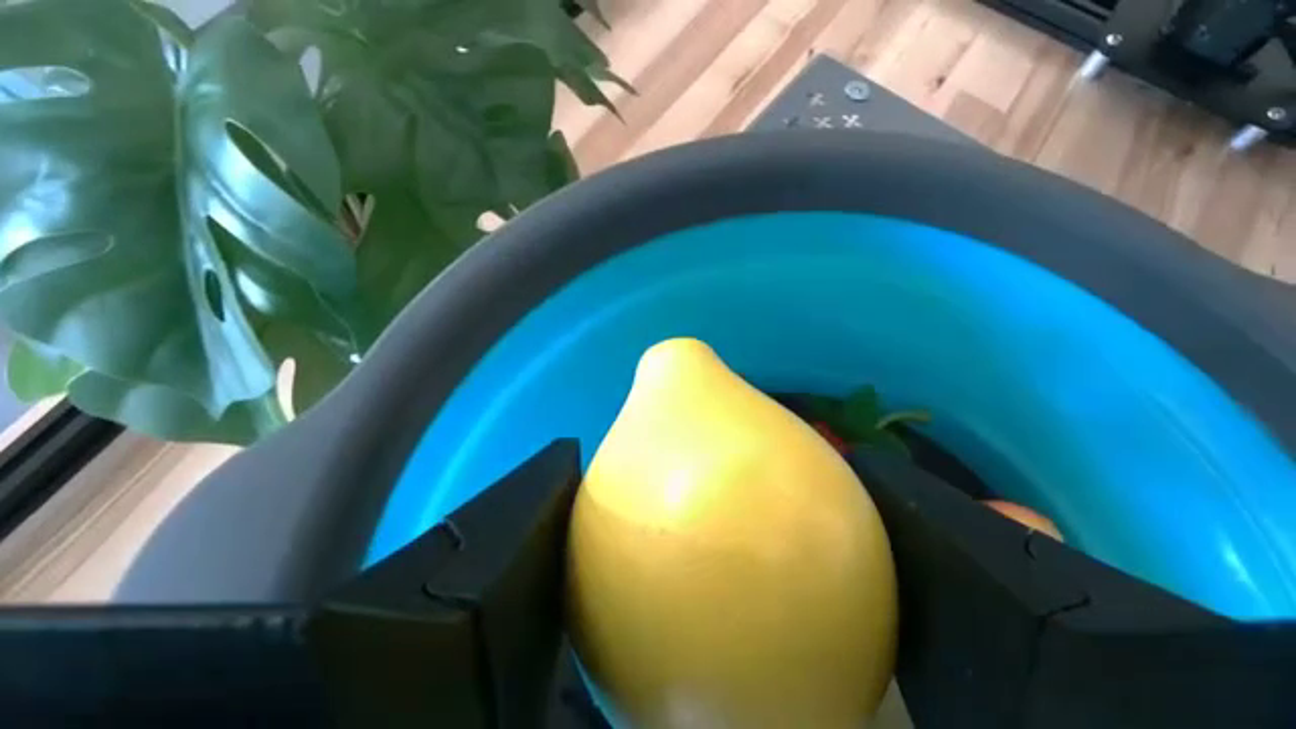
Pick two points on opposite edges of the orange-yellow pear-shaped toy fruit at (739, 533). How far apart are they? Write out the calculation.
True size: about 3.9 cm
Endpoints: (570, 533), (883, 533)
Apparent size = 883 - 570 = 313 px
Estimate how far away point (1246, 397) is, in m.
0.125
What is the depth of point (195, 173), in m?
0.132
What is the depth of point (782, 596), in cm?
7.1
